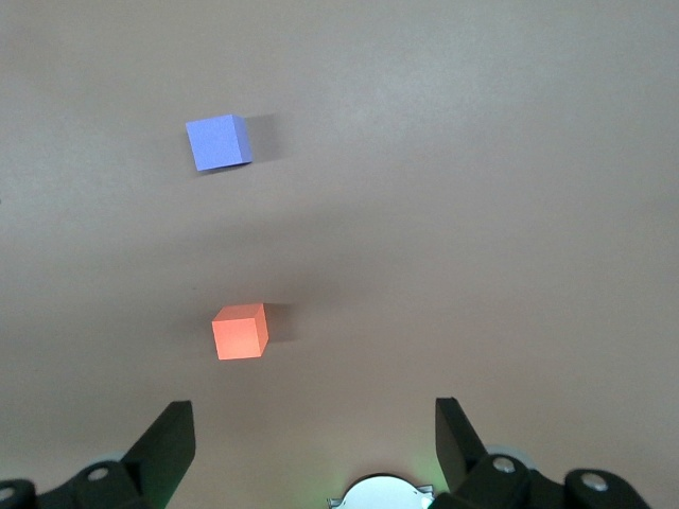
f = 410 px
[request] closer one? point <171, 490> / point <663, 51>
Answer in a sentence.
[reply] It's point <171, 490>.
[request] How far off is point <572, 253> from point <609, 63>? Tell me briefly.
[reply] About 0.26 m apart.
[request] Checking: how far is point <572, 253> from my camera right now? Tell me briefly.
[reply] Looks like 0.60 m.
